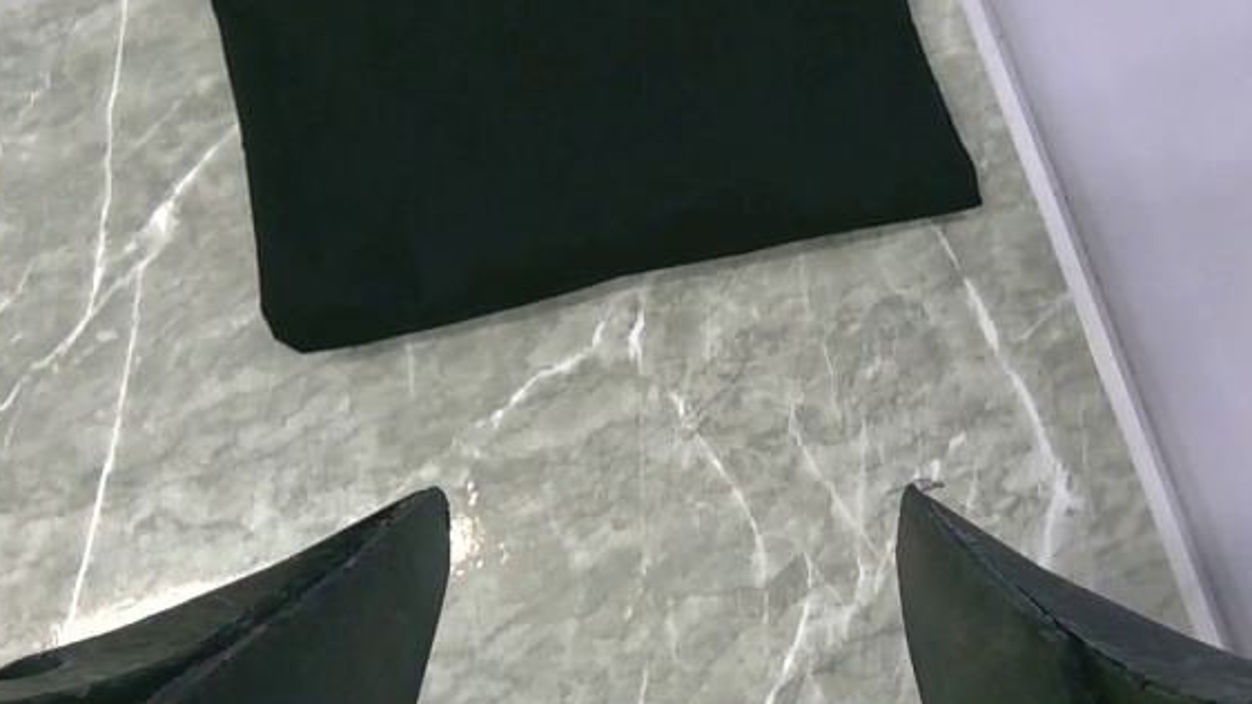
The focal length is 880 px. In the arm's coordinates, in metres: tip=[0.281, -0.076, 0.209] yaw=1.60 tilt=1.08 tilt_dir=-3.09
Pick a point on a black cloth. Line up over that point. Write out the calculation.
Black cloth: at (520, 88)
Spot straight below the gripper: (713, 557)
Offset right in the image ≈ -0.078 m
Offset up in the image ≈ 0.191 m
Image right, in the arm's axes = (cos(yaw), sin(yaw)) = (cos(1.60), sin(1.60)) = (-0.029, 1.000)
Image up, in the arm's axes = (-sin(yaw), cos(yaw)) = (-1.000, -0.029)
Move = offset right × image right + offset up × image up = -0.078 × (-0.029, 1.000) + 0.191 × (-1.000, -0.029) = (-0.189, -0.084) m
Target = tip + move = (0.281, -0.076) + (-0.189, -0.084) = (0.092, -0.160) m
Distance to move = √((-0.189)² + (-0.084)²) = 0.207 m
Lined up already (within 0.02 m)? 0.207 ≥ 0.02, so no
